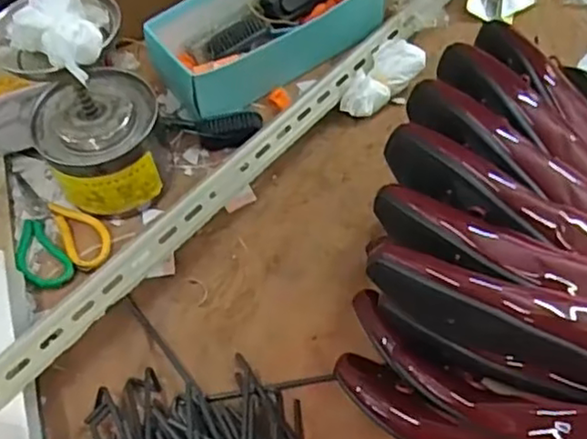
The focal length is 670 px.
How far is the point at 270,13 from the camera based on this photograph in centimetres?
87.3

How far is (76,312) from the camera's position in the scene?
0.627 metres

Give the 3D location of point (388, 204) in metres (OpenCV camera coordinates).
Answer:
(0.072, -0.012, 0.504)

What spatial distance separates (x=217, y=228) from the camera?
77.0 cm

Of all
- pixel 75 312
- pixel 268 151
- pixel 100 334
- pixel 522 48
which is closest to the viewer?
pixel 522 48

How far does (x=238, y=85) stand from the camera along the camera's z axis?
82.1 centimetres

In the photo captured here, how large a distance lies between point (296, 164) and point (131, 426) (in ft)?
1.196

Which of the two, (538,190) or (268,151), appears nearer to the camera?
(538,190)

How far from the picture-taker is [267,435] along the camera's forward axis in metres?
0.628

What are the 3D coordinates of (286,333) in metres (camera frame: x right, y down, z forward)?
(-0.008, 0.120, 0.702)

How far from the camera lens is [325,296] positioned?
0.722 metres

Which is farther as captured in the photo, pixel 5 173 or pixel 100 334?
pixel 5 173

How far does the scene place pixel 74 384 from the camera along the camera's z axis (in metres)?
0.662

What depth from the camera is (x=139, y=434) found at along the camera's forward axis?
61.3cm

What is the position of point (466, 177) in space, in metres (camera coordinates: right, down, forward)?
(0.128, -0.031, 0.494)

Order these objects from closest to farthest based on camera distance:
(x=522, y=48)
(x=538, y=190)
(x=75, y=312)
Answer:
(x=538, y=190) < (x=522, y=48) < (x=75, y=312)

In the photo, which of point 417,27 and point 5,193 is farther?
point 417,27

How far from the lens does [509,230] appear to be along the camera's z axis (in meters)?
0.479

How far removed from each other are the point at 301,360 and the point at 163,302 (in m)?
0.163

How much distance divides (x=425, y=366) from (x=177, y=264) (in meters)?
0.313

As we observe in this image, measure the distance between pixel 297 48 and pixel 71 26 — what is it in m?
0.332

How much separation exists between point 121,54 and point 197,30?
0.137 meters

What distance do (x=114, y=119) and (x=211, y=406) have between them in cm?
32.0
